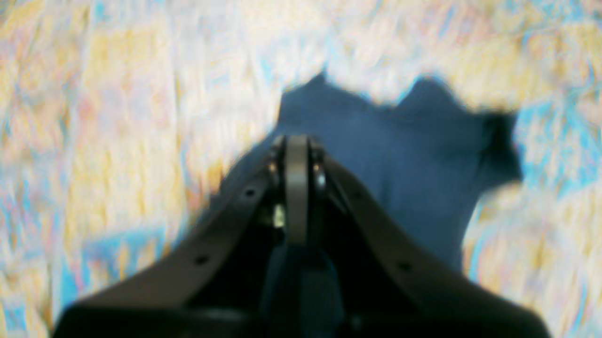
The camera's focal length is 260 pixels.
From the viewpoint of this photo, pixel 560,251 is 18 cm away.
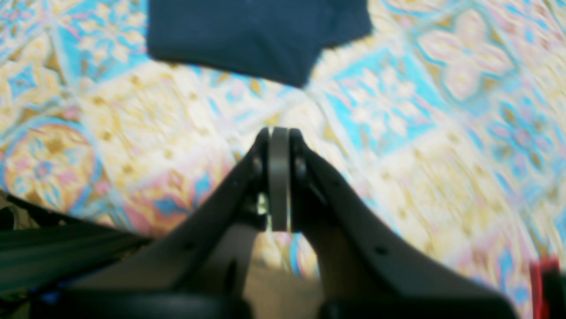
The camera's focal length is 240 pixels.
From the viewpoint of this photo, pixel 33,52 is 21 cm away.
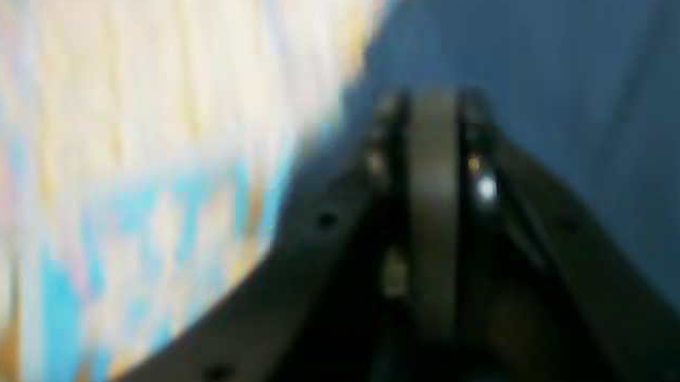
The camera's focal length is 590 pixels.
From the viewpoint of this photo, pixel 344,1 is 22 cm away.
